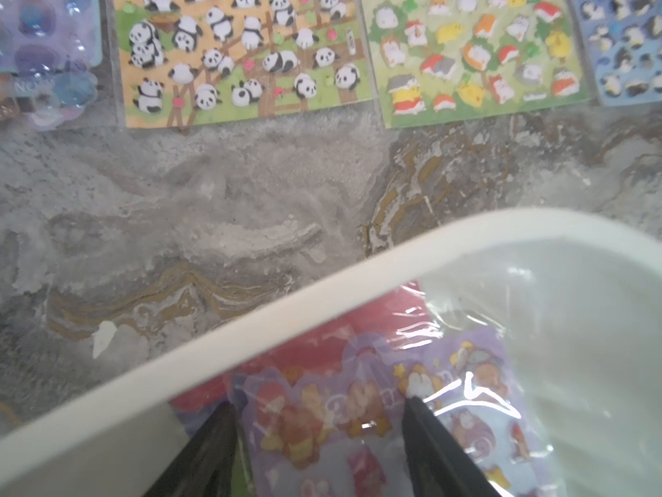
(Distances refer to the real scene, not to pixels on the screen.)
| the spot at pixel 593,202 ↔ the spot at pixel 288,83 distance | 0.14 metres |
| lens-to-spot at pixel 593,202 distance | 0.13 metres |
| the spot at pixel 452,339 camera range | 0.11 metres |
